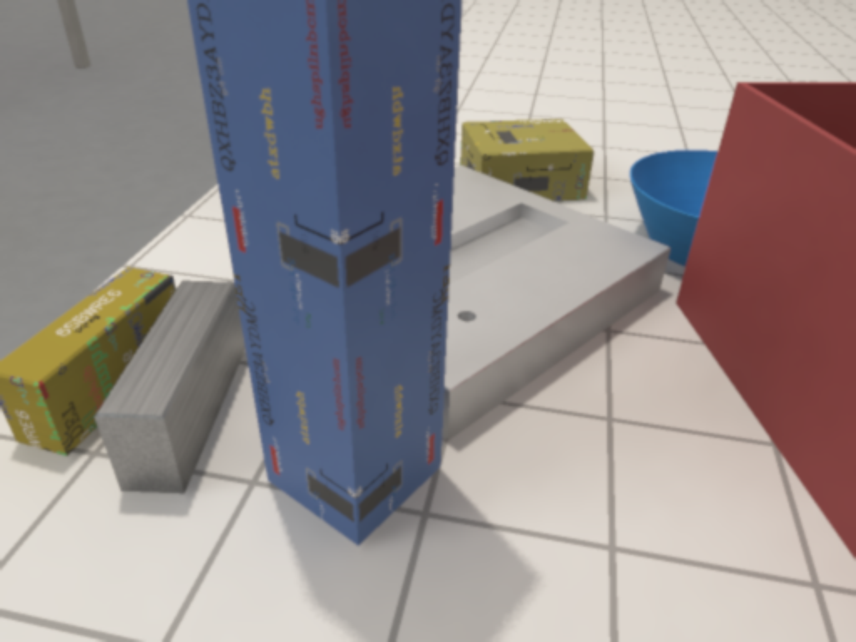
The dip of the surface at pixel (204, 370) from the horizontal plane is 90 deg.
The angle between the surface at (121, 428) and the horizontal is 90 deg.
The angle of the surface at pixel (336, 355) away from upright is 0 deg.
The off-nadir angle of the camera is 55 deg.
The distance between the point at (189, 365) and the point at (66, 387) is 0.039 m.
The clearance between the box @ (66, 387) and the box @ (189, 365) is 0.006 m.
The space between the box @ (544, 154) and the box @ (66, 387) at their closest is 0.174 m.
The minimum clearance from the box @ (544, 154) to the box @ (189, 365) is 0.163 m.
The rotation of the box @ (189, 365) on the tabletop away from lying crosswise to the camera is 88 deg.
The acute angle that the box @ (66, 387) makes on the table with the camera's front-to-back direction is 16 deg.
